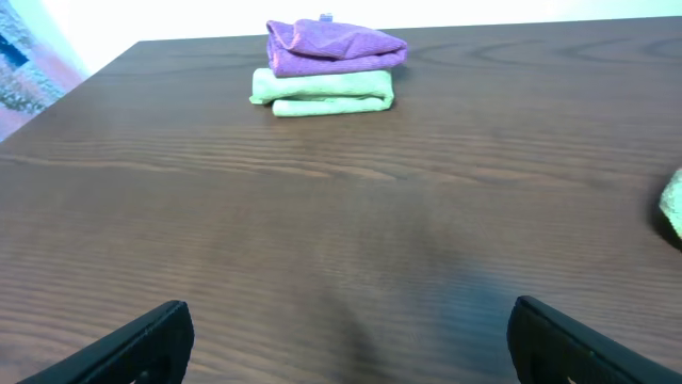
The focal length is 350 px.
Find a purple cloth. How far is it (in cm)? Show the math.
Position in the image: (313, 47)
Endpoints: (267, 49), (402, 41)
Size in the image = sqrt((402 - 267)**2 + (49 - 41)**2) = 135 px
Real size ~ 15.0 cm
Depth = focal length * real size / size in the image = 350 * 15.0 / 135 = 38.9 cm
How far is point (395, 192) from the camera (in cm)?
30.7
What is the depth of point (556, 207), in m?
0.276
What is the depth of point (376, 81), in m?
0.381
